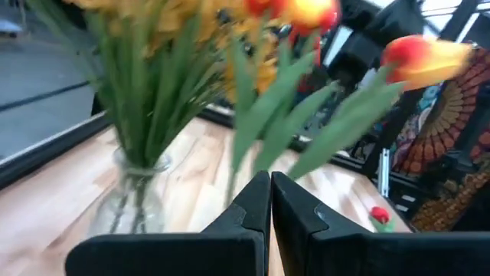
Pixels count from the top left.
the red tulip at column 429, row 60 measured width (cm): 3
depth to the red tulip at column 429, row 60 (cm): 15
